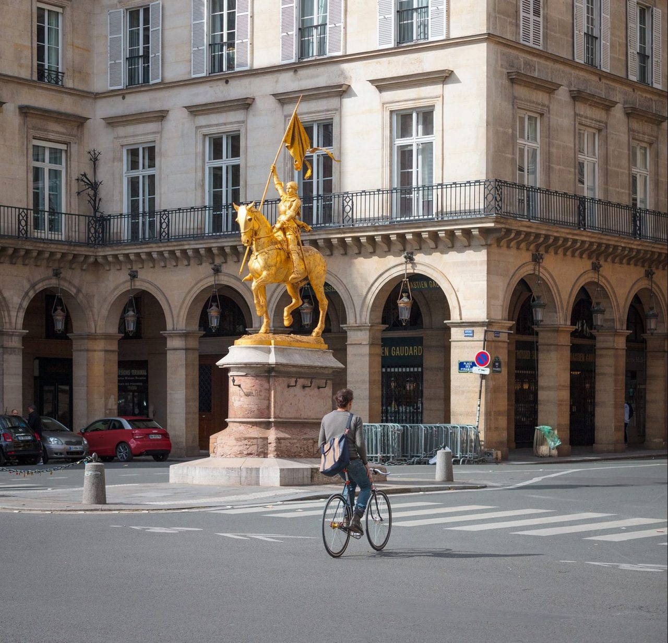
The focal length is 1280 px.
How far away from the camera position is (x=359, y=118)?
36.2 meters

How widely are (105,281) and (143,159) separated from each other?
4029mm

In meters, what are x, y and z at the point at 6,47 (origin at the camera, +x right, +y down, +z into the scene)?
(-9.81, -8.19, 38.31)

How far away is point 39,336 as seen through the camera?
43250mm

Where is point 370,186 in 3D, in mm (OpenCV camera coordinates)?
(1030, -3784, 35875)

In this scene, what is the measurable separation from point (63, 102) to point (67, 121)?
24.4 inches

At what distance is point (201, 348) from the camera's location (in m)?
43.6

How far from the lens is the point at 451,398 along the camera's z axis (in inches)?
1340

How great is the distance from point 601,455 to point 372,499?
2387 cm

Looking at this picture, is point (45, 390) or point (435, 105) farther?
point (45, 390)

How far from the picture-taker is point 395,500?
68.5 feet

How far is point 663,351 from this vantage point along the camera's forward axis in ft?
132

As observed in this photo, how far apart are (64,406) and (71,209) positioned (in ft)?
24.5

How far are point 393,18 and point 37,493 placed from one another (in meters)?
19.1

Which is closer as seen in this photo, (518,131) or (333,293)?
(518,131)

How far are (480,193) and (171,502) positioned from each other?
16493mm

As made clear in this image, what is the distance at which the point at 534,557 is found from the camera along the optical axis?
13.1m

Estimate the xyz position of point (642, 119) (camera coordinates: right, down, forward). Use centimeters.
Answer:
(967, -633, 4016)

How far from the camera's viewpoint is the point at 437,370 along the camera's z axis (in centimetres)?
3897

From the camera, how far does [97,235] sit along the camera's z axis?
132 ft

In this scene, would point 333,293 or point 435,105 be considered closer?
point 435,105
